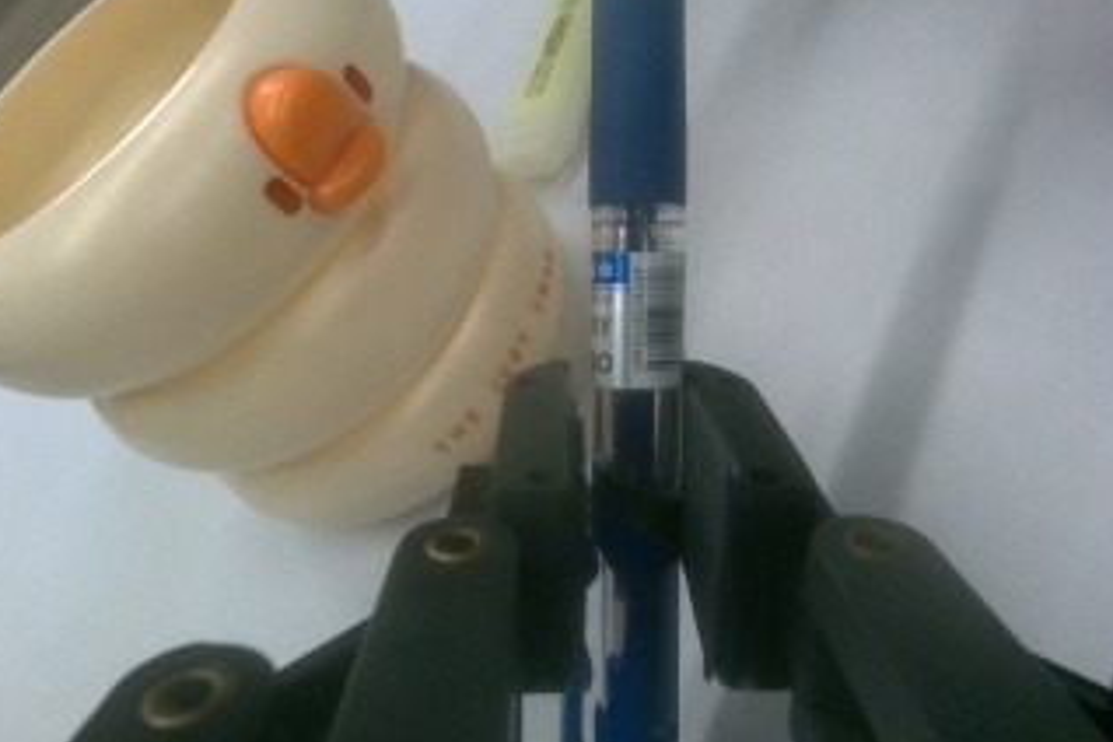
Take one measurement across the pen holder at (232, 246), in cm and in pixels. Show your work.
Real size ≈ 9.2 cm
Edges: (127, 439), (401, 42)
Apparent size = √((401 - 127)² + (439 - 42)²) = 482 px
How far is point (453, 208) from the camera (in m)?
0.14
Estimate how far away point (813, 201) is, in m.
0.17
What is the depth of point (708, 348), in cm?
16.7
